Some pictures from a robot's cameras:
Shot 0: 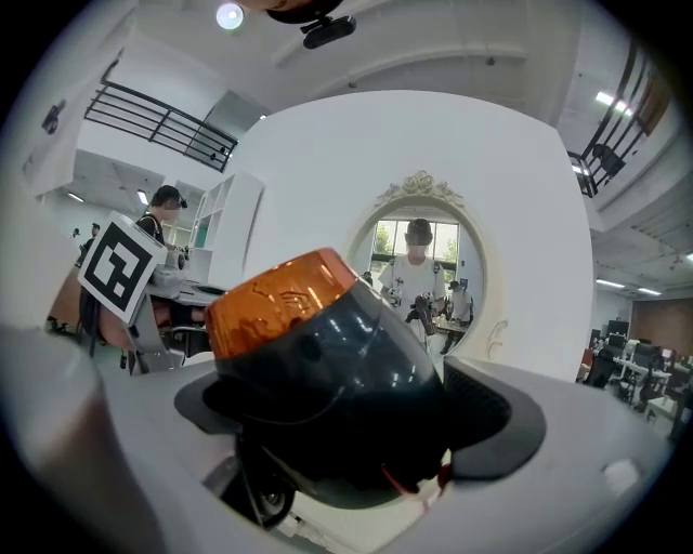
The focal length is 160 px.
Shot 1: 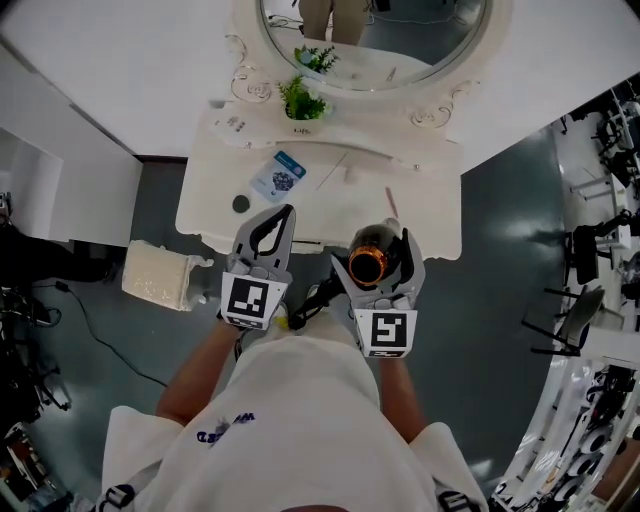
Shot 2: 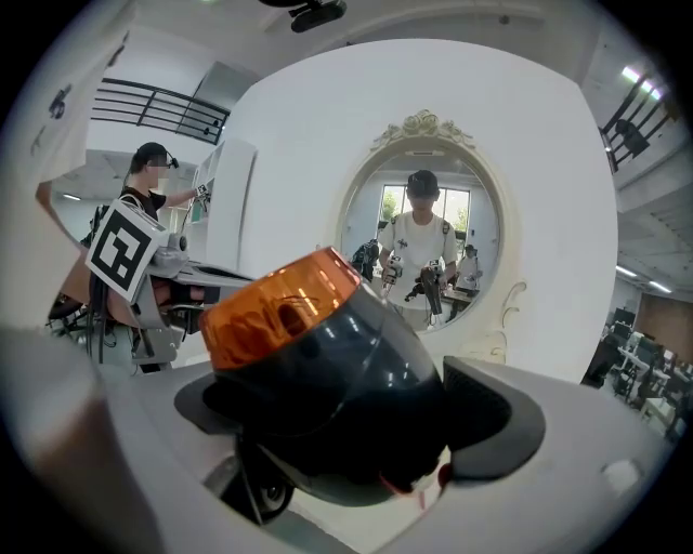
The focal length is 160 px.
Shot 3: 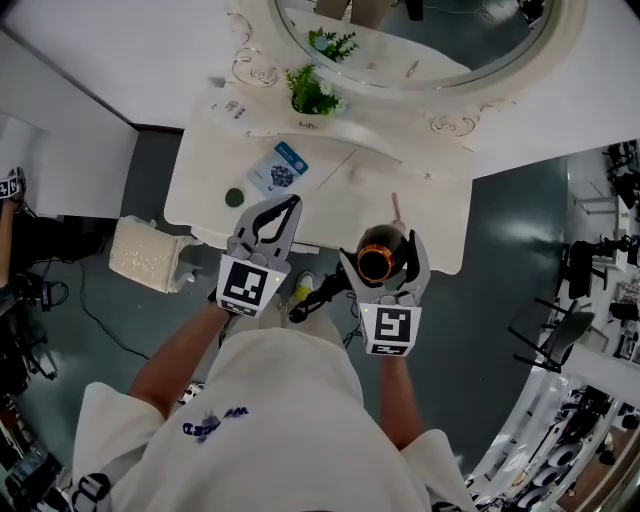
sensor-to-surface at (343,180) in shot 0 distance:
0.668 meters
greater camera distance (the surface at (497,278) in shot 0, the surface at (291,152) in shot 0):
the surface at (291,152) in shot 0
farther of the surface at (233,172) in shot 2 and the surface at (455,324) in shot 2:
the surface at (233,172) in shot 2
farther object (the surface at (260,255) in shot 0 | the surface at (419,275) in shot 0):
the surface at (260,255) in shot 0
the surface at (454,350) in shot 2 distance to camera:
0.359 meters
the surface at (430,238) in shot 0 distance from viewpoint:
0.494 meters
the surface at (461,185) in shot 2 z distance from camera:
0.351 meters
